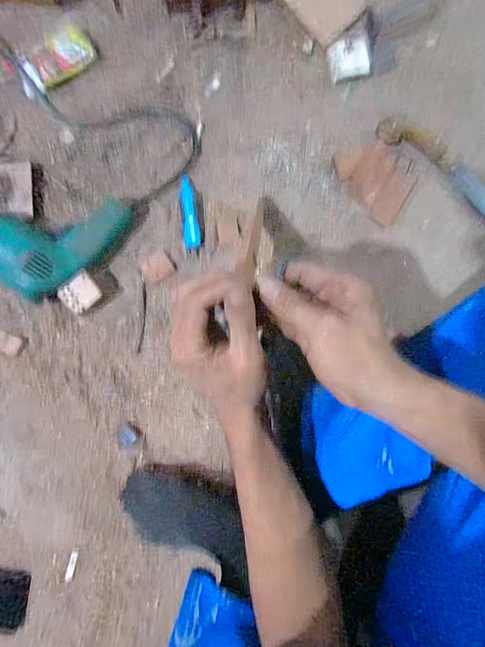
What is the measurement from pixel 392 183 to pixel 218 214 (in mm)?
251

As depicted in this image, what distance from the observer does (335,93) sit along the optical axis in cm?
50.4

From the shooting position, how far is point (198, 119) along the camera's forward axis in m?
0.499

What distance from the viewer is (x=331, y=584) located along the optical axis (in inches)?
12.13

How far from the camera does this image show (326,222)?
0.493 meters

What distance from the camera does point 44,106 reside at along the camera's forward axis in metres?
0.499

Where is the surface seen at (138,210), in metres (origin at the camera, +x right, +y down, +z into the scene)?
(-0.149, -0.161, 0.488)

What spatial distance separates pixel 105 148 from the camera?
49.9 cm

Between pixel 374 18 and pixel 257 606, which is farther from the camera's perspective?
pixel 374 18

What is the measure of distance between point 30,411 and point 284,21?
0.677 meters

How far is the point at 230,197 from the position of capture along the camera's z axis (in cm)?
49.3

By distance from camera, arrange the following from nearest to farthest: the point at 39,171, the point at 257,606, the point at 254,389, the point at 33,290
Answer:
the point at 254,389 → the point at 257,606 → the point at 33,290 → the point at 39,171

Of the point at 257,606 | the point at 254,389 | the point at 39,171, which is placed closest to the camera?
the point at 254,389

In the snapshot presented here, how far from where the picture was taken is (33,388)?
1.576ft

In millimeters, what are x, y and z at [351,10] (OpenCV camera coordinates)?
(162, -463, 504)

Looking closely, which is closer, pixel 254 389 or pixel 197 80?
pixel 254 389

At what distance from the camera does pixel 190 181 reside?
1.603ft

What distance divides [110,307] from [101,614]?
426 millimetres

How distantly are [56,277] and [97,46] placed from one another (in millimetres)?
352

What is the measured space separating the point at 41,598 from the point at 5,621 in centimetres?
6.3

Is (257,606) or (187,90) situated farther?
(187,90)

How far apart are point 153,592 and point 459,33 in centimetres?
94.0

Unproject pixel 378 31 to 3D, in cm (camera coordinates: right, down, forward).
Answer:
(20.2, -43.3, 50.5)
